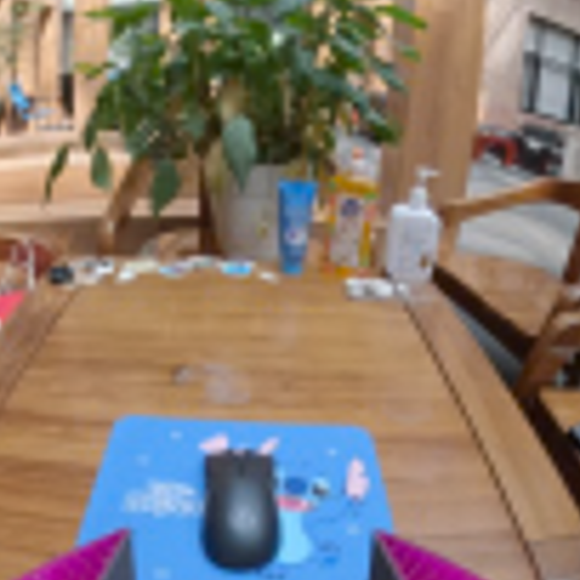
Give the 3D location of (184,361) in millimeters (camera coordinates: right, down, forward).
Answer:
(-126, 84, 584)

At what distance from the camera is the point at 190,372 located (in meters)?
0.565

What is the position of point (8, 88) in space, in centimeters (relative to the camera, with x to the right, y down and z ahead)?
(-362.3, -283.7, 545.4)

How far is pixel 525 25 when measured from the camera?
654.2cm

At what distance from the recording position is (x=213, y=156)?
1.160 metres

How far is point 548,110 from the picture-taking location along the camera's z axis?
7.168 metres

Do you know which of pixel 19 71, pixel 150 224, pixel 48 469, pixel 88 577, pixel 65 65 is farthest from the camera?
pixel 65 65

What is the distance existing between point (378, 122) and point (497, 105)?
7384mm

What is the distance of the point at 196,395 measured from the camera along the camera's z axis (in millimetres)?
526

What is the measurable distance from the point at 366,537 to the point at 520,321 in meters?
0.945

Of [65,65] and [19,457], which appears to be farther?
[65,65]

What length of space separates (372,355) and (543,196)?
49.66 inches

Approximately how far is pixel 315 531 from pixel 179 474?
0.132m

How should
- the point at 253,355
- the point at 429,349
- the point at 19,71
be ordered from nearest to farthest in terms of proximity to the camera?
the point at 253,355 → the point at 429,349 → the point at 19,71

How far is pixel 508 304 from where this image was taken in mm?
1248

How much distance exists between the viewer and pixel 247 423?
490 mm

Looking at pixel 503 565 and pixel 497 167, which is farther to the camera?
pixel 497 167

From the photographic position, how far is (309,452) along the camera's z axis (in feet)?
1.507

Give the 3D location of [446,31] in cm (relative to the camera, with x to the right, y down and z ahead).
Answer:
(60.6, -100.4, 164.7)

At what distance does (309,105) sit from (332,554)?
1066 millimetres

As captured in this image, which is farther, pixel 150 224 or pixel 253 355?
pixel 150 224

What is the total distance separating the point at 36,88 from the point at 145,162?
6710 millimetres

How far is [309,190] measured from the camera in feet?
2.670
